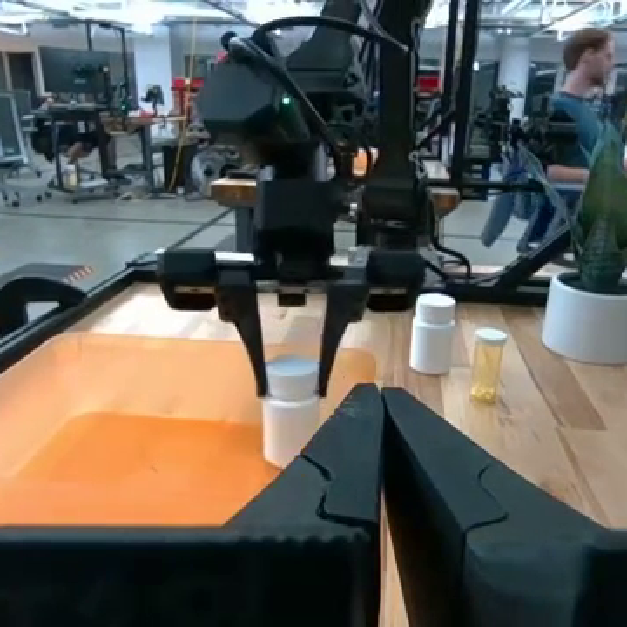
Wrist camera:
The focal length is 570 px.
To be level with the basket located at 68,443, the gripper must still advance 27.1 cm.
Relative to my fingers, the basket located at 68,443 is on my left.
